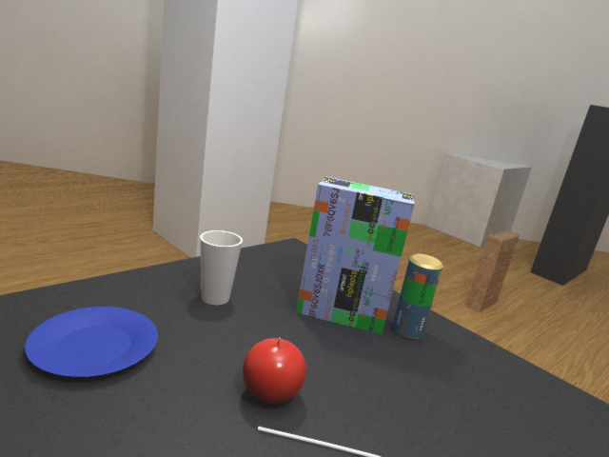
- Is the cup at (218, 265) located more distant from the camera compared to the point at (400, 276)? (Y/N)
= N
- More than 70 cm between the camera and the point at (301, 246)? (Y/N)
= Y
- From where this photo was taken, how far away is the plate at (90, 341)? (in centimeters) Digits only.
= 60.3
- I'd like the distance from the camera to the can at (417, 296). (in centimeters) Digits only.
= 71.2
- hey which is further back, the point at (1, 387) or the box at (354, 253)
= box at (354, 253)
- Looking at this photo, would you say the point at (441, 395) is nearer to the camera than the point at (500, 451)? (Y/N)
= N
- Give me the range from the camera to the point at (320, 191). (in centimeters) Digits only.
= 69.2
